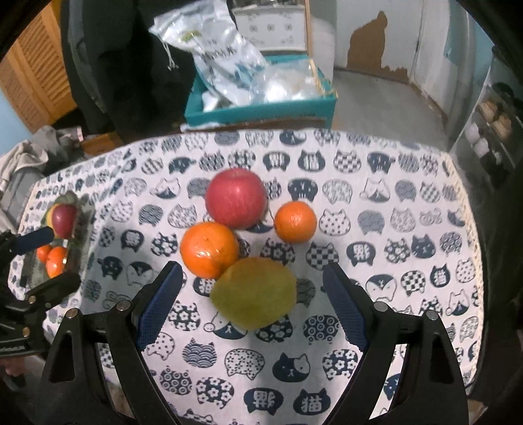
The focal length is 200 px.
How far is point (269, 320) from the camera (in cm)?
16.1
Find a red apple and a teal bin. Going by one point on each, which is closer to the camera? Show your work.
Red apple: at (237, 195), depth ≈ 20.6 cm
Teal bin: at (322, 108), depth ≈ 39.0 cm
Depths: 20.6 < 39.0
Closer: red apple
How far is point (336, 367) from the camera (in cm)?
15.3
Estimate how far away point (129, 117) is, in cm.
48.8
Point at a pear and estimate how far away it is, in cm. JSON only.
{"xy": [255, 291], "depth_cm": 16.1}
